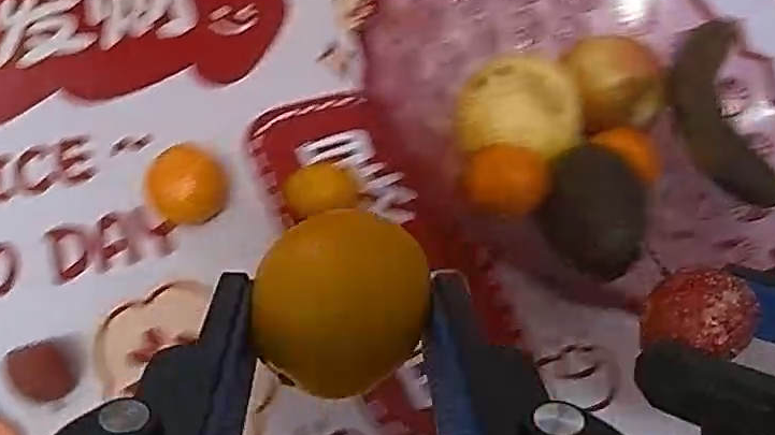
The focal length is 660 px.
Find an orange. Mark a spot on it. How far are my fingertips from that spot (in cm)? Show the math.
Where the fingertips would meet: pixel (328, 300), depth ≈ 13.1 cm
Orange: pixel (339, 305), depth ≈ 10.3 cm
Ahead = object depth − fingertip depth = 10.3 − 13.1 = -2.8 cm
Right of the fingertips ≈ 0.2 cm
Down from the fingertips ≈ -0.6 cm
Distance = √(ahead² + right² + down²) = √((-2.8)² + 0.2² + (-0.6)²) = 2.9 cm
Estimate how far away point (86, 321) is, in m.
0.289
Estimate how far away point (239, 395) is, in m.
0.094
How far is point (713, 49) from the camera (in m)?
0.352
